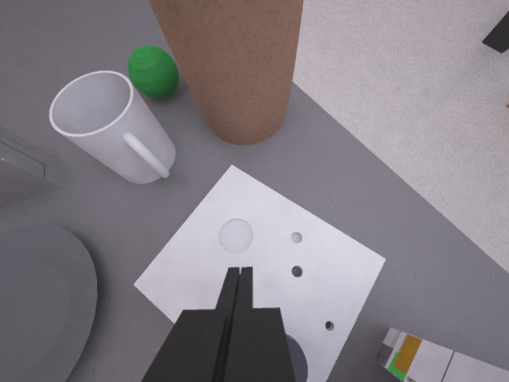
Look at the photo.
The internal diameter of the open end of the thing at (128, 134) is 7 centimeters.
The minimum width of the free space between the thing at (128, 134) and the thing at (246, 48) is 5 centimeters.
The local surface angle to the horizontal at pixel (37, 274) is 0°.
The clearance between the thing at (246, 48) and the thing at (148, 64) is 4 centimeters.
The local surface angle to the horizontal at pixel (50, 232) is 22°.
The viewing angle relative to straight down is 23°.
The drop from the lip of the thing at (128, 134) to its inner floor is 10 centimeters.
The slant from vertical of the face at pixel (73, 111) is 0°.
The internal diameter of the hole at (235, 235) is 4 centimeters.
